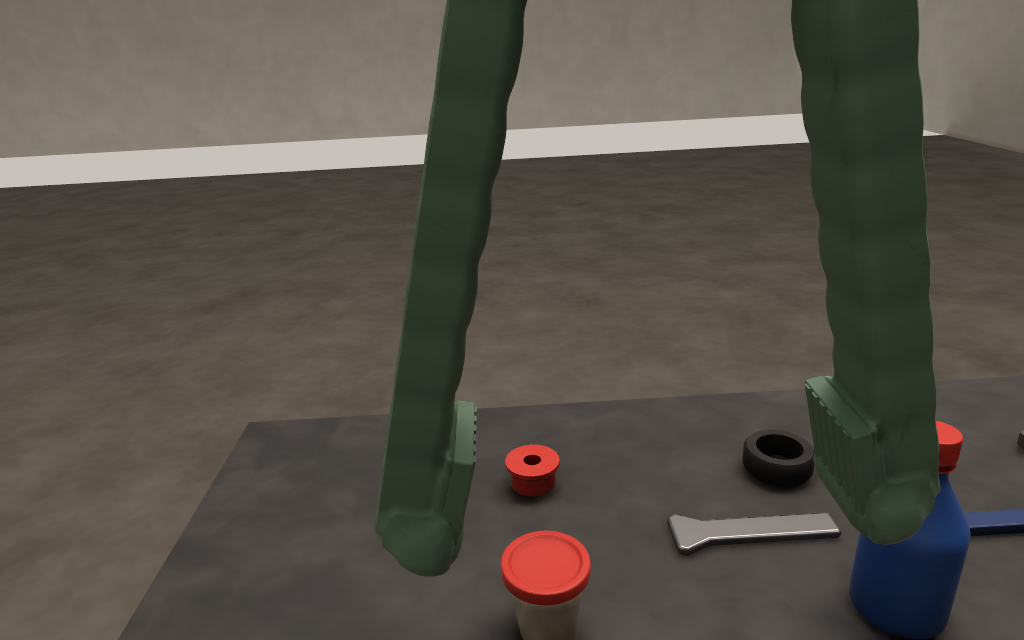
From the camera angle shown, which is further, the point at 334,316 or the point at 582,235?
the point at 582,235

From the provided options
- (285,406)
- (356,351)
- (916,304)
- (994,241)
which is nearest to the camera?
(916,304)

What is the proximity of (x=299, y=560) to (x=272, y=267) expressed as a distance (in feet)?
13.313

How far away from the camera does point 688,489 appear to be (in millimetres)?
597

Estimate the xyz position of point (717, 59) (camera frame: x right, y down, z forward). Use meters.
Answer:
(2.793, -3.541, 9.279)

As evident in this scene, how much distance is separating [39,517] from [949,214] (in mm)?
5305

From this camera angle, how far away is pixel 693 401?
73.3 centimetres

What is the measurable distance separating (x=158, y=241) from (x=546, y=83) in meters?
5.908

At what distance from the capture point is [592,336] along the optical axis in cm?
314.3

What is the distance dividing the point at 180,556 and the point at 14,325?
389.4 cm

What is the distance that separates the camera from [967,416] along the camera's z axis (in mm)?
680

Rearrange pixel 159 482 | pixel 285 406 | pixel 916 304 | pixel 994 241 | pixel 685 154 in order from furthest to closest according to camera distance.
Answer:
pixel 685 154
pixel 994 241
pixel 285 406
pixel 159 482
pixel 916 304

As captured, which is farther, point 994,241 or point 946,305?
point 994,241

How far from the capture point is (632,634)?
45.9 centimetres

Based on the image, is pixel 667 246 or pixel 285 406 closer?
pixel 285 406

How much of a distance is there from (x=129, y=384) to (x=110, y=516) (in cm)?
96.9

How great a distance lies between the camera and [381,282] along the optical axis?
156.20 inches

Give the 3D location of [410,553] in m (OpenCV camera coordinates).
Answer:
(-0.030, 0.068, 0.198)

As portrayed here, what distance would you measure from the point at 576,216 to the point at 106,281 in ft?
10.391

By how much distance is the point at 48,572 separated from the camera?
6.225ft

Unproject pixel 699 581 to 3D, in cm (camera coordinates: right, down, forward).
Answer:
(13.7, 19.1, 49.9)

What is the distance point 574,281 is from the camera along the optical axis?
3823mm

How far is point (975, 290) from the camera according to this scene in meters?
3.418
